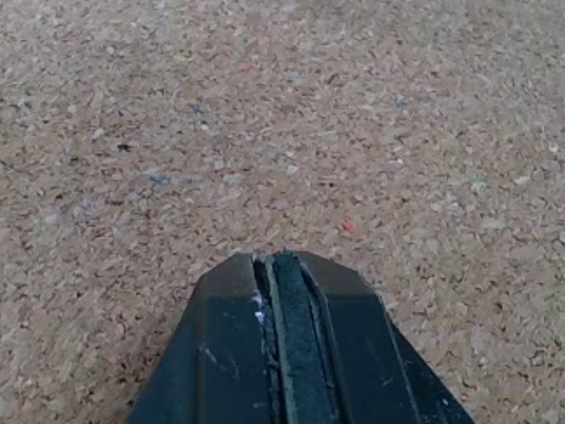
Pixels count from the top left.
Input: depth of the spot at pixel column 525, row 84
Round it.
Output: 15 cm.
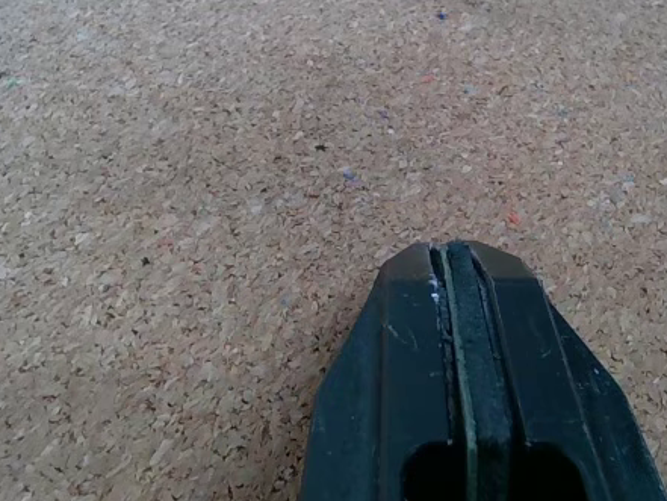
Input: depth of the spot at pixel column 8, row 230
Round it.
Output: 11 cm.
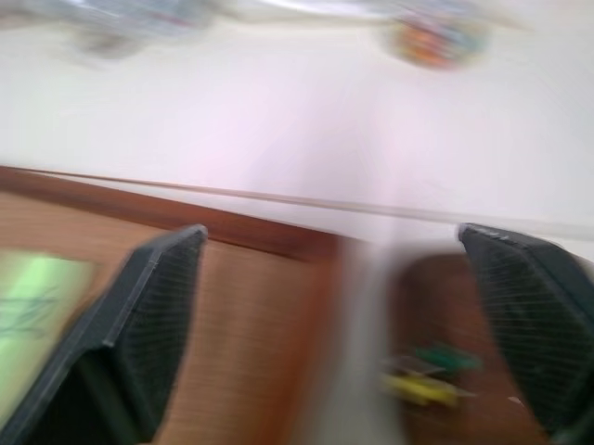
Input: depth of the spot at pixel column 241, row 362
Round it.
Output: 14 cm.
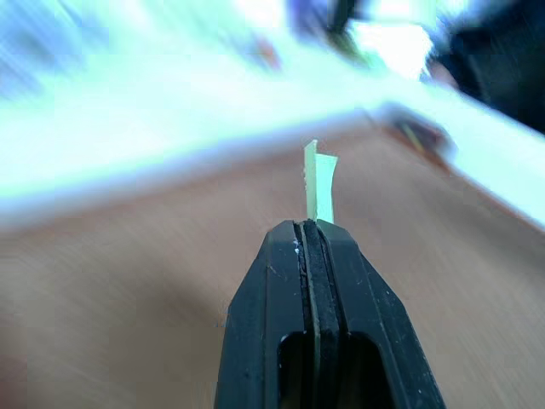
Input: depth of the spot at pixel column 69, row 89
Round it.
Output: 29 cm.
